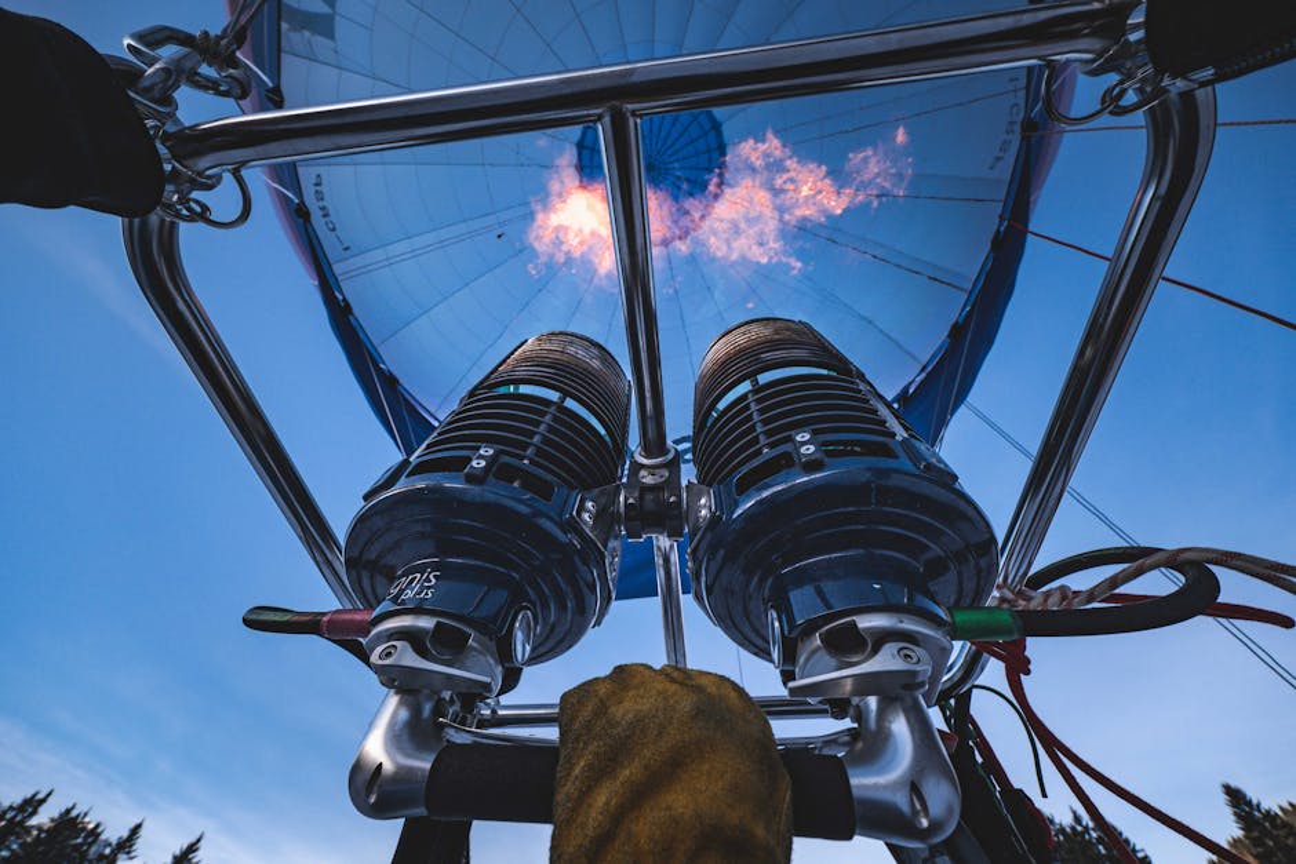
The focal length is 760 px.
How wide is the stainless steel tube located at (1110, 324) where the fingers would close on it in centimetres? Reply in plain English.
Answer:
The width across the stainless steel tube located at (1110, 324) works out to 4.3 cm.
